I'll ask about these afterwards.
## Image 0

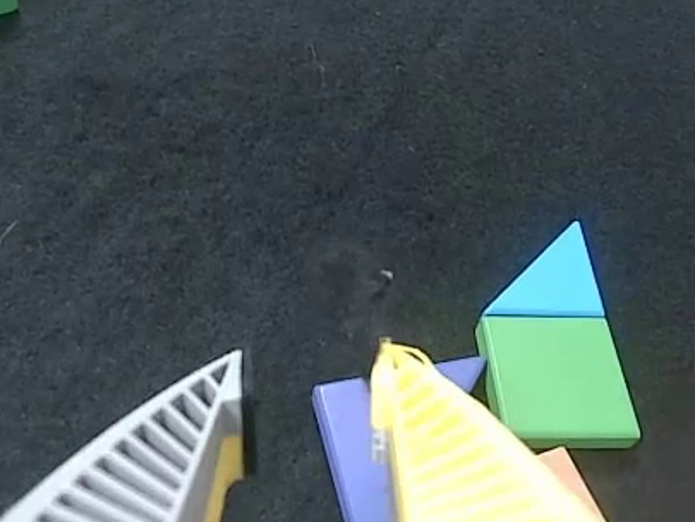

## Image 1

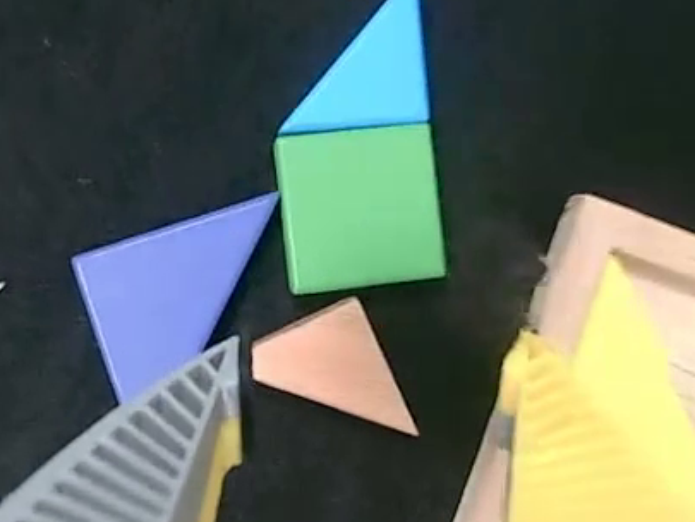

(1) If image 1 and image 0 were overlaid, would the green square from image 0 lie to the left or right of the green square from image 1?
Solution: right
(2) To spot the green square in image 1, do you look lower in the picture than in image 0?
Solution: no
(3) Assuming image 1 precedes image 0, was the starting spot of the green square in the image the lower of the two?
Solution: no
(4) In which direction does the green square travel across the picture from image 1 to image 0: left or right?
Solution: right
